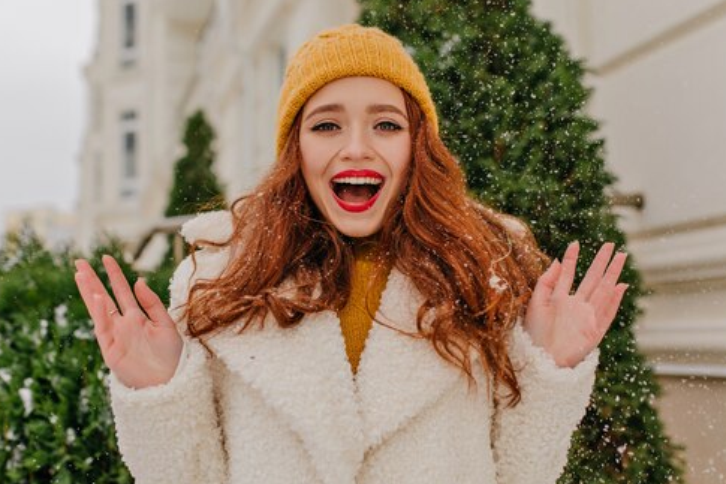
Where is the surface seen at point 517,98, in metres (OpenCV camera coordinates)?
(0.45, -0.42, 2.51)

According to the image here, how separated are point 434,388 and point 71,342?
1.41 m

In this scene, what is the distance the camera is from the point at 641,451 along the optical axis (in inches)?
96.1

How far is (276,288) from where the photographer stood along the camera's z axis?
1.64 meters

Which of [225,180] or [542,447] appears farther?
[225,180]

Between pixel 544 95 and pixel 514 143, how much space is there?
7.1 inches

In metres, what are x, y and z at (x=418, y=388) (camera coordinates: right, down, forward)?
(0.10, 0.26, 1.52)

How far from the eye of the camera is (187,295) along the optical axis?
1.69m

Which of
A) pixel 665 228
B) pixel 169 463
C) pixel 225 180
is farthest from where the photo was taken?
pixel 225 180

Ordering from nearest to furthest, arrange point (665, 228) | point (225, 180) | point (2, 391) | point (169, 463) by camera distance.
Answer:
point (169, 463)
point (2, 391)
point (665, 228)
point (225, 180)

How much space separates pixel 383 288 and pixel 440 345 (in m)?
0.19

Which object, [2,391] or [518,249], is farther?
[2,391]

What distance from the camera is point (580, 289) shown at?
5.40 feet

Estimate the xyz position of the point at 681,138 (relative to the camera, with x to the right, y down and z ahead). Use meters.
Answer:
(1.19, -0.39, 3.19)

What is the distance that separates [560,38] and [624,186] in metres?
1.06

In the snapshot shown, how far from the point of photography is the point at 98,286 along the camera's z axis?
4.93 feet

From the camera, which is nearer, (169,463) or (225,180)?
(169,463)

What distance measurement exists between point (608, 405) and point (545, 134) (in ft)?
2.64

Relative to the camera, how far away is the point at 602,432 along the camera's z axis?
248 cm

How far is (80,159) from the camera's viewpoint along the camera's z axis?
1245 inches

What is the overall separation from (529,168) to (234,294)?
3.70 ft

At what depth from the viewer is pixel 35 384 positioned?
7.89 ft

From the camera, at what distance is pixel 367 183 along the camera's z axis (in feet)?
5.40
